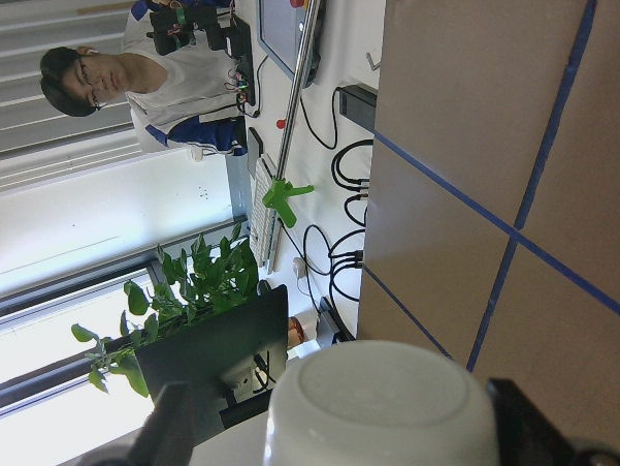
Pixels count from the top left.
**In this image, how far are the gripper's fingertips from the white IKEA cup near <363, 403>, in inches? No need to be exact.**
1in

